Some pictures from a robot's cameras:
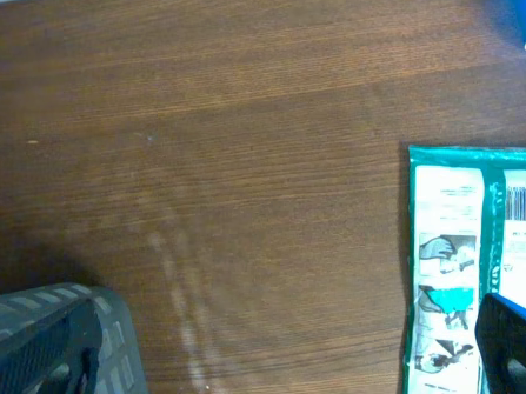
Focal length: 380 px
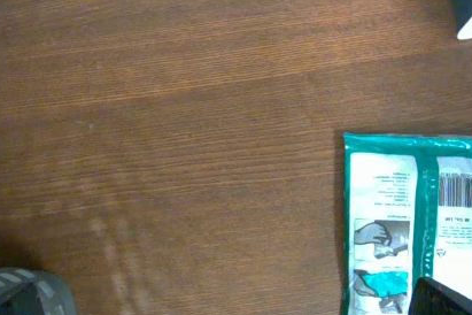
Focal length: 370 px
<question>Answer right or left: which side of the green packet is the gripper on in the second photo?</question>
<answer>left</answer>
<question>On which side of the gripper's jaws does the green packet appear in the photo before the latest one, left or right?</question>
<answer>right</answer>
